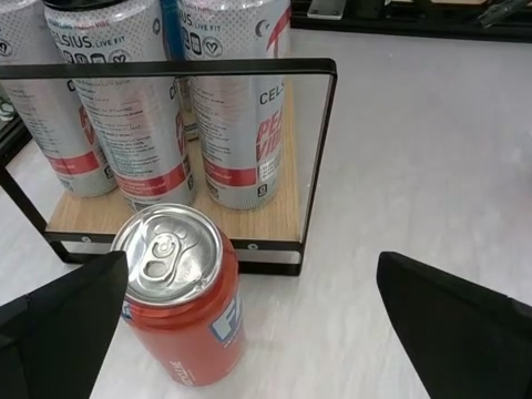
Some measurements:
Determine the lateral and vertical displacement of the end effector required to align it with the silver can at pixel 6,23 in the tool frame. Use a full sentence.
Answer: The in-plane displacement from the gripper axis to the silver can at pixel 6,23 amounts to 12.0cm left and 8.0cm up.
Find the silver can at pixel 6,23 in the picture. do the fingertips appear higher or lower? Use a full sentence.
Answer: In the picture, the fingertips appear lower than the silver can at pixel 6,23.
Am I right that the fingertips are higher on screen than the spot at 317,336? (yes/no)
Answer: Yes.
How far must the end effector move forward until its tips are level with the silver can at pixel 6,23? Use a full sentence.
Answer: Counting only the direction the gripper points, the silver can at pixel 6,23 is ahead of the jaw tips by 10.9cm.
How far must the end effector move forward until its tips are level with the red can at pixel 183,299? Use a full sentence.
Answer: Counting only the direction the gripper points, the red can at pixel 183,299 is ahead of the jaw tips by 3.1cm.
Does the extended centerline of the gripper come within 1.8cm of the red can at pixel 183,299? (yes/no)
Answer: No
